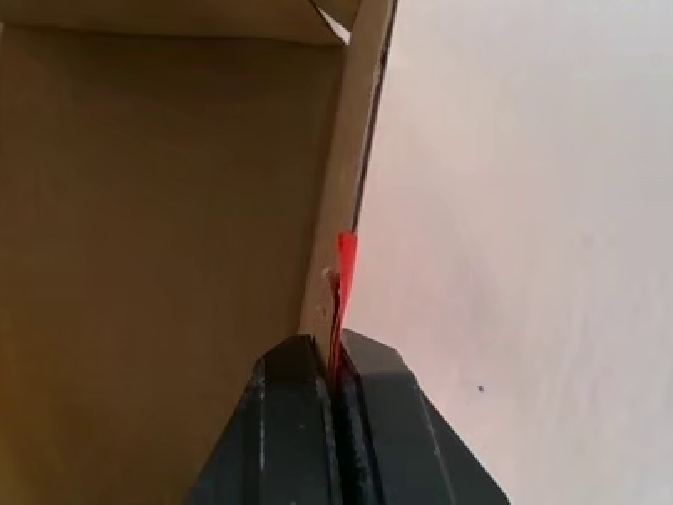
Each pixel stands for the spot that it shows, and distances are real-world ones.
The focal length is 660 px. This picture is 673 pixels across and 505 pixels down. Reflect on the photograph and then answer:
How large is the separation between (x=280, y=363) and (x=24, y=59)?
12.8 cm

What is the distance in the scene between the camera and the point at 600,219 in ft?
0.485

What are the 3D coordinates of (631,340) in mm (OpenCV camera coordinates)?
(63, 19, 144)

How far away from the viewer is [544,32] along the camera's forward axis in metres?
0.155

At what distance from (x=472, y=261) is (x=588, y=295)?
26 millimetres

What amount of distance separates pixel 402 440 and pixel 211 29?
0.387 feet

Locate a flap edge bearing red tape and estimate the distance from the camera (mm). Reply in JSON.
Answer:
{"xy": [344, 275], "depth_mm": 83}

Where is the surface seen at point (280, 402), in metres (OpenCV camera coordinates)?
(-0.006, 0.016, 0.070)

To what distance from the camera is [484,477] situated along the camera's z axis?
0.214 ft

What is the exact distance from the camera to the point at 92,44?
16.2cm

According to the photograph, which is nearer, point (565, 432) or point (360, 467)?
point (360, 467)

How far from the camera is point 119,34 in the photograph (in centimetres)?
16.1

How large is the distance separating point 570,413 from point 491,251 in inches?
1.54

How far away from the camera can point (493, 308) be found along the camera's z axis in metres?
0.148

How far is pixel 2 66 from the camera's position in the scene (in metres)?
0.164

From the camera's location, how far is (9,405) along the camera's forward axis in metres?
0.154
